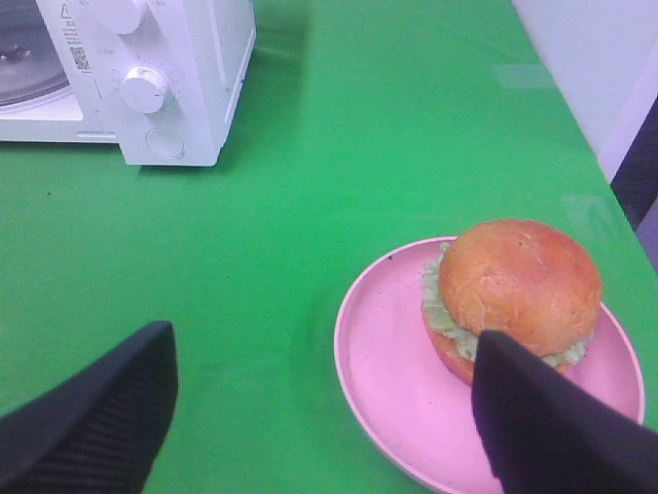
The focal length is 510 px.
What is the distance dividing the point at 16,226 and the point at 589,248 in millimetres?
519

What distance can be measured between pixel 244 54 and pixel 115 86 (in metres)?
0.21

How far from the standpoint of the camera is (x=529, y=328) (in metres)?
0.28

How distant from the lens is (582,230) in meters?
0.47

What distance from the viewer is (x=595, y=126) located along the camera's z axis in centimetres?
55.8

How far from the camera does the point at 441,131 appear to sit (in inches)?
22.46

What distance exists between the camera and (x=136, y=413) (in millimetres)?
95

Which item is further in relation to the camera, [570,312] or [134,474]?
[570,312]

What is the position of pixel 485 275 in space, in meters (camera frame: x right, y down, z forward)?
(0.090, 0.027, 0.299)

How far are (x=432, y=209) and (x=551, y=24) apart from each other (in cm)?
34.9

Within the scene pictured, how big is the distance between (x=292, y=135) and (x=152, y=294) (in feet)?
0.79

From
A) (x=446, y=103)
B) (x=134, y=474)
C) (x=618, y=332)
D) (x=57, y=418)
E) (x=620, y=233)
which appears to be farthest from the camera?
(x=446, y=103)

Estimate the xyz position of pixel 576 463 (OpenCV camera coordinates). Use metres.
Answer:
(0.038, 0.036, 0.080)

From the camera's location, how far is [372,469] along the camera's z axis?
328 mm

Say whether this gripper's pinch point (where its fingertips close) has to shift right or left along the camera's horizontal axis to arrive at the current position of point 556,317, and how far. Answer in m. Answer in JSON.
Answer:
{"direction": "right", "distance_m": 0.121}

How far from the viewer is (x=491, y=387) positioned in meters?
0.11

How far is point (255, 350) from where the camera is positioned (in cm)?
38.7

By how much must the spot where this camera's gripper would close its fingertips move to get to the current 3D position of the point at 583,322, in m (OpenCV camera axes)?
(0.136, 0.019, 0.158)

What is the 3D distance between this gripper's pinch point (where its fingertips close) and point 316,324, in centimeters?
28.5

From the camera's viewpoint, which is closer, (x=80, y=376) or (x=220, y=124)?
(x=80, y=376)

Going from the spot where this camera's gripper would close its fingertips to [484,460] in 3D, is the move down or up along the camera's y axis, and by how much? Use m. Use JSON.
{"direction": "down", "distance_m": 0.114}

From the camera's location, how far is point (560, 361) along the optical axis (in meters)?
0.30

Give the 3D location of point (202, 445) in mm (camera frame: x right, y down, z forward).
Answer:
(-84, 142, 341)

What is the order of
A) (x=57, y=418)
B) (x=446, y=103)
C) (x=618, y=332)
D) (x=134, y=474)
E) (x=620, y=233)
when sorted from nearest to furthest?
(x=57, y=418) < (x=134, y=474) < (x=618, y=332) < (x=620, y=233) < (x=446, y=103)

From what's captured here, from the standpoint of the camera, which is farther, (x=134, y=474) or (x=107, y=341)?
(x=107, y=341)

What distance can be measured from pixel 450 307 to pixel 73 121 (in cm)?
37.9

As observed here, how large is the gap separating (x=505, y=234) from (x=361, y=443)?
16.4 centimetres
